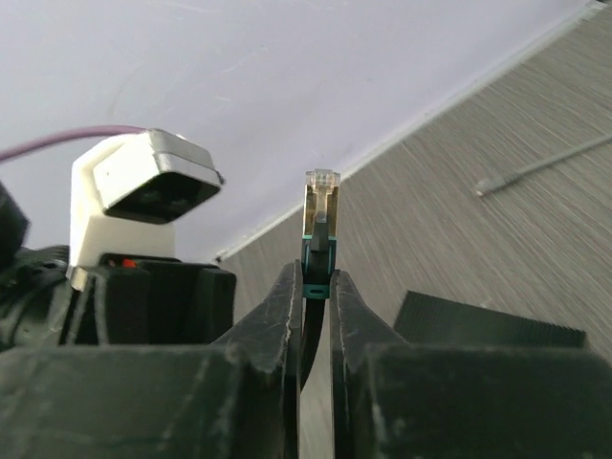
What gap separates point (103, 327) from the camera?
0.533 feet

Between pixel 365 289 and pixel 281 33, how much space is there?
30.2 centimetres

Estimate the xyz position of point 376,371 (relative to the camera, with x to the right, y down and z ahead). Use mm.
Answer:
(7, 14, 40)

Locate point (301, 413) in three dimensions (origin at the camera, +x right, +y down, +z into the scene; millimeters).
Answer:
(-4, 170, 382)

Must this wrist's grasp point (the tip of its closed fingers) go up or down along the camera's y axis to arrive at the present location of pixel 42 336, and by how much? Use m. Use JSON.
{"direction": "down", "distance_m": 0.032}

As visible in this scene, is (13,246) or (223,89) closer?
(13,246)

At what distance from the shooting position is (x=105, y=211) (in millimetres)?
183

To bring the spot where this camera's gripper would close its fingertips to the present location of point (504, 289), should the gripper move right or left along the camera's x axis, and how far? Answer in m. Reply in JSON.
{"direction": "right", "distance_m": 0.165}

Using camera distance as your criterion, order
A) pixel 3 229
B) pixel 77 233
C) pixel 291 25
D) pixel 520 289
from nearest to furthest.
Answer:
pixel 77 233, pixel 3 229, pixel 520 289, pixel 291 25

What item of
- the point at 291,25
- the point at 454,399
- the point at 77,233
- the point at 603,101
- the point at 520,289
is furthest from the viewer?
the point at 291,25

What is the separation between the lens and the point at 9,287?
0.22 m

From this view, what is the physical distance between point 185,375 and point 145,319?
0.15 m

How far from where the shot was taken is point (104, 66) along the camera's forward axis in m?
0.45

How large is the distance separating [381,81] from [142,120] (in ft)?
0.99

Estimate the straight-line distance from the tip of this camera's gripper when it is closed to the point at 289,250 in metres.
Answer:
0.36

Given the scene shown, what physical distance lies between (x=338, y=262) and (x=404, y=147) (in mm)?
170

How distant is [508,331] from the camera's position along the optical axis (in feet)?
0.98

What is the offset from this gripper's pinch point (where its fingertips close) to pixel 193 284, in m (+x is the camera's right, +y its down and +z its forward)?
(-0.063, 0.012, 0.071)

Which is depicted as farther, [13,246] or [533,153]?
[533,153]

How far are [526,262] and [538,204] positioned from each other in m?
0.06

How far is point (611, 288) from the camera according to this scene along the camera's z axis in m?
0.30

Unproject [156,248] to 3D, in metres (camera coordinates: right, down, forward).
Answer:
(-0.075, 0.009, 0.213)

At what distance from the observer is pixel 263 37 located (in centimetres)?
47.0

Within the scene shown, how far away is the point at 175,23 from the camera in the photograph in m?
0.44

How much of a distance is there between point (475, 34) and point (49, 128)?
0.53 metres

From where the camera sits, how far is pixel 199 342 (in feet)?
0.70
